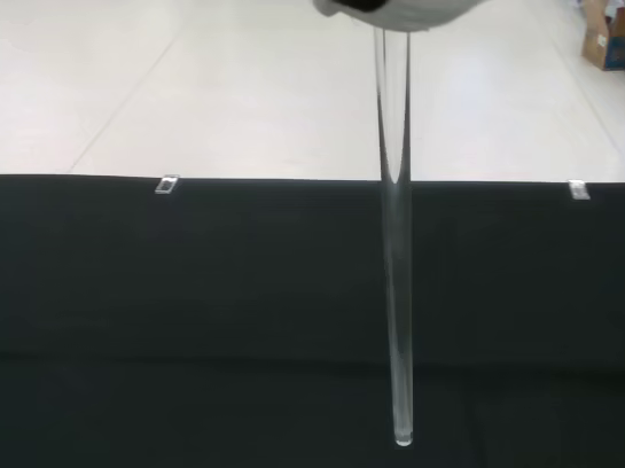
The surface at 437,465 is 0 millimeters above the table.
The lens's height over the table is 413 millimeters.
